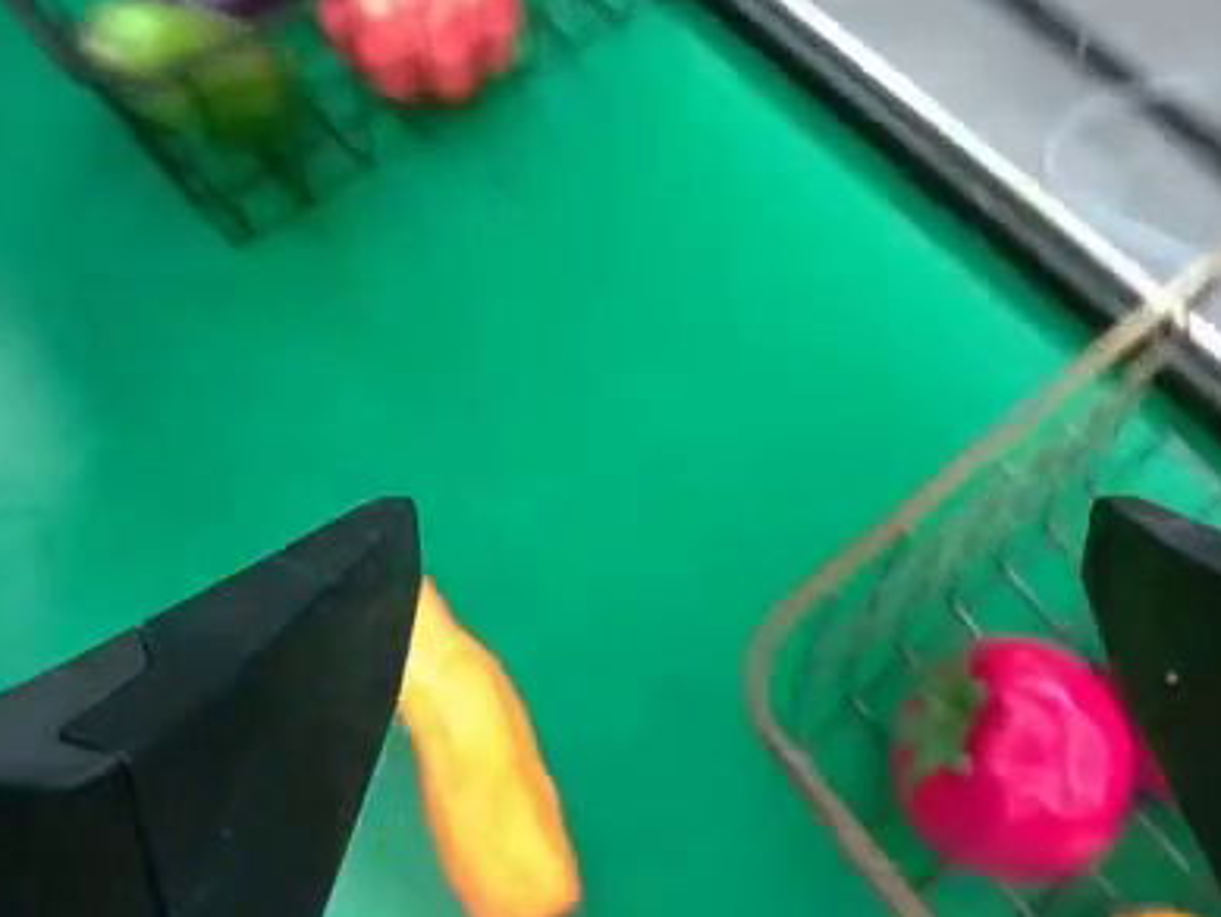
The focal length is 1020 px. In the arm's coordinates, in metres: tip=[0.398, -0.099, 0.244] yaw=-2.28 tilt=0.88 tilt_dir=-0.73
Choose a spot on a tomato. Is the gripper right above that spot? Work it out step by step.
Tomato: at (1018, 752)
Where the gripper would land: (695, 823)
Offset right in the picture ≈ 0.086 m
Offset up in the picture ≈ 0.012 m
Picture right, in the arm's axes = (cos(yaw), sin(yaw)) = (cos(-2.28), sin(-2.28)) = (-0.651, -0.759)
Picture up, in the arm's axes = (-sin(yaw), cos(yaw)) = (0.759, -0.651)
Move = offset right · picture right + offset up · picture up = 0.086 · (-0.651, -0.759) + 0.012 · (0.759, -0.651) = (-0.047, -0.073) m
New position = tip + move = (0.398, -0.099) + (-0.047, -0.073) = (0.351, -0.172) m
Length of the move = √((-0.047)² + (-0.073)²) = 0.087 m
Lined up (within 0.02 m)? 0.087 ≥ 0.02, so no
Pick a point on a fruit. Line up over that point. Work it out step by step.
Fruit: at (189, 67)
Where the gripper would land: (695, 823)
Offset right in the picture ≈ -0.158 m
Offset up in the picture ≈ 0.196 m
Picture right, in the arm's axes = (cos(yaw), sin(yaw)) = (cos(-2.28), sin(-2.28)) = (-0.651, -0.759)
Picture up, in the arm's axes = (-sin(yaw), cos(yaw)) = (0.759, -0.651)
Move = offset right · picture right + offset up · picture up = -0.158 · (-0.651, -0.759) + 0.196 · (0.759, -0.651) = (0.252, -0.008) m
New position = tip + move = (0.398, -0.099) + (0.252, -0.008) = (0.650, -0.107) m
Length of the move = √(0.252² + (-0.008)²) = 0.252 m
Lined up already (within 0.02 m)? 0.252 ≥ 0.02, so no
